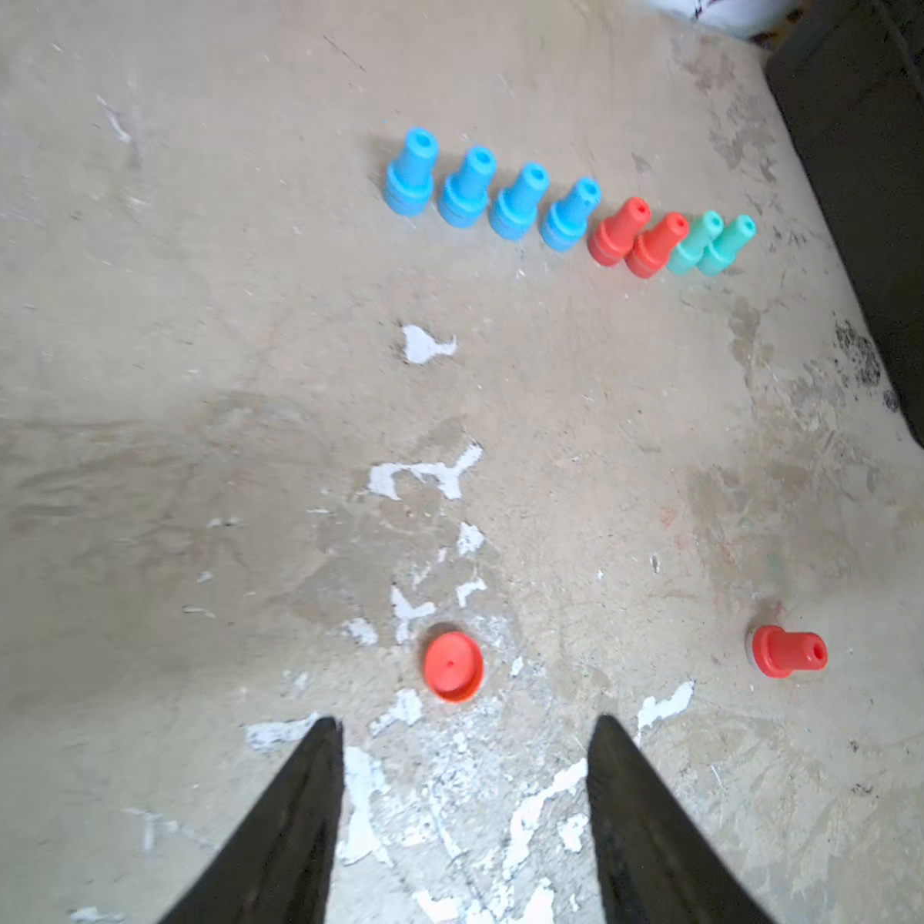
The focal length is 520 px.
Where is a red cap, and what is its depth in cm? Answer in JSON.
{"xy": [453, 666], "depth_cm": 22.8}
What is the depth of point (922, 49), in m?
0.39
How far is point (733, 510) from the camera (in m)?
0.32
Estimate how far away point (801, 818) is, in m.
0.28
